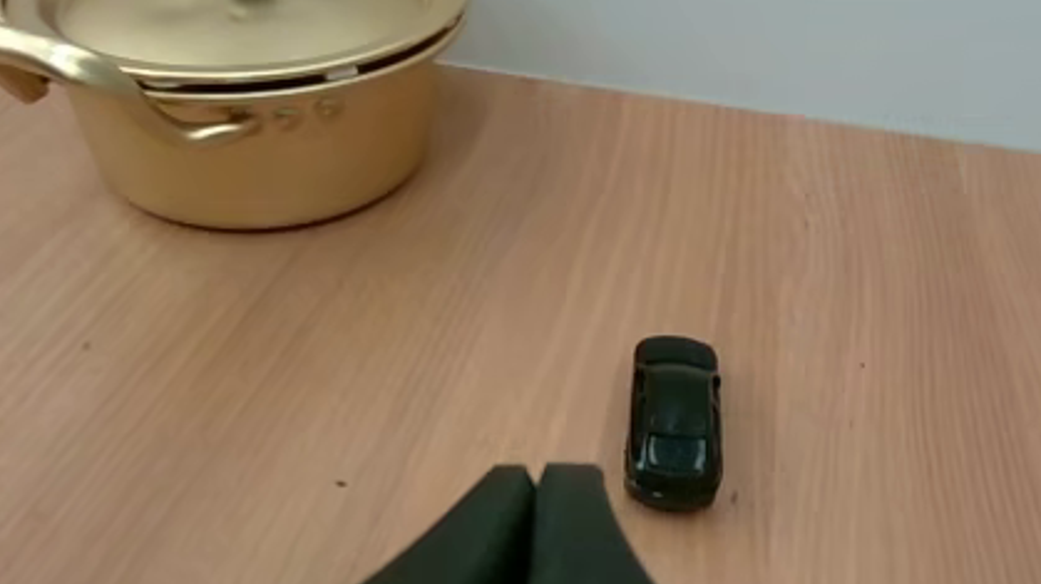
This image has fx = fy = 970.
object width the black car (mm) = 26
